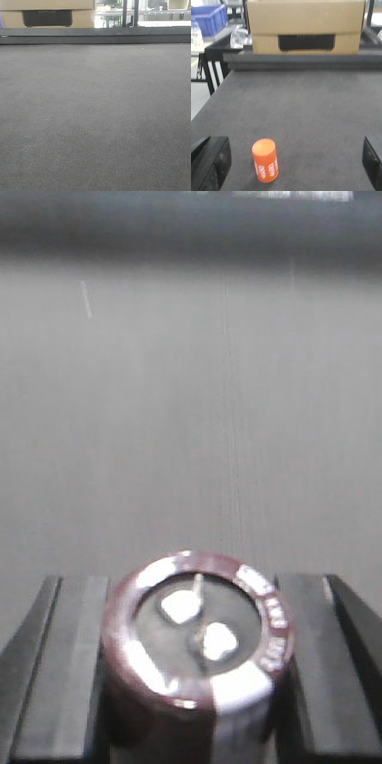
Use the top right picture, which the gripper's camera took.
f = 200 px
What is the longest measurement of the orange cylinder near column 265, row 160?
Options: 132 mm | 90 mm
90 mm
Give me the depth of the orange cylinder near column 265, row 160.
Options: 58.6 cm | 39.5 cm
39.5 cm
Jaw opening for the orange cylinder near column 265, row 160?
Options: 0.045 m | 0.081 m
0.045 m
